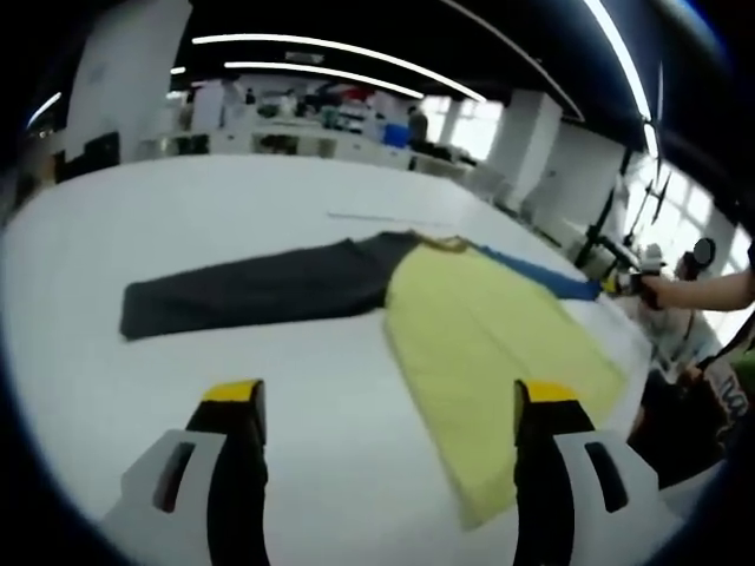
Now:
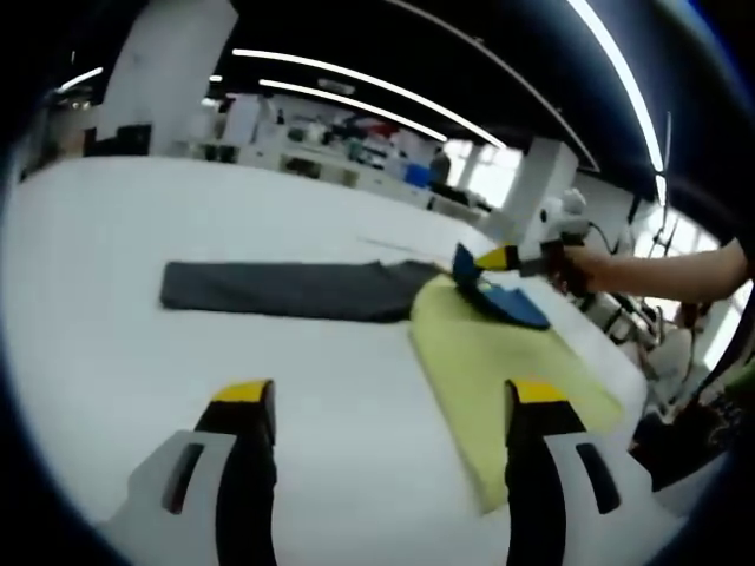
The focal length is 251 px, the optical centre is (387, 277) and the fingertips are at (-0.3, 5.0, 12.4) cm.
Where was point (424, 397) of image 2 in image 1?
[401, 396]
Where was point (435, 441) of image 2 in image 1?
[417, 446]
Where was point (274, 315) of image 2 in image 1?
[240, 325]
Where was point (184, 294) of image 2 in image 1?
[145, 319]
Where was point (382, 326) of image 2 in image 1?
[356, 318]
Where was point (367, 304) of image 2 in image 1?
[339, 295]
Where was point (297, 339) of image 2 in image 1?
[262, 349]
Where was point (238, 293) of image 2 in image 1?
[202, 306]
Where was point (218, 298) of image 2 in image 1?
[181, 317]
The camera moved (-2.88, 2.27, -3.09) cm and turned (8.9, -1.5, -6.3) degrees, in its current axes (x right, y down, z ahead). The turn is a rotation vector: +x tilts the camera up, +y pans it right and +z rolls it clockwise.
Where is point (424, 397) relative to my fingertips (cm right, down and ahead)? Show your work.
Same point in image 1: (401, 396)
Lens distortion: small
Corrected for the turn = (401, 396) rotated by (-8.9, 1.5, 6.3) degrees = (393, 449)
Parallax in y = 449 - 397 = 52 px
Pixels from centre = 449 - 277 = 172 px
Depth = (focal length · move down - pixels from centre · move ahead) / parallax = (251 · 2.27 - 172 · (-3.09)) / 52 = (569.77 - (-531.48)) / 52 = 1101.25 / 52 = 21.2 cm
Right of the camera ≈ 3.4 cm
Down from the camera ≈ 11.2 cm
From the fingertips = (right, down, depth) - fingertips = (3.4, 11.2, 21.2) - (-0.3, 5.0, 12.4) = (3.7, 6.2, 8.8) cm
Would the fingertips close on that exact spot? no
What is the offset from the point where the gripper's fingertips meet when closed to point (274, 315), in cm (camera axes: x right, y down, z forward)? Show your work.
Same point in image 1: (240, 325)
Lens distortion: too large to triangulate
Estimated depth ≈ 23.0 cm
Right of the camera ≈ -11.3 cm
Down from the camera ≈ 3.8 cm
From the fingertips = (right, down, depth) - fingertips = (-11.3, 3.8, 23.0) - (-0.3, 5.0, 12.4) = (-11.0, -1.2, 10.6) cm
Would the fingertips close on that exact spot? no
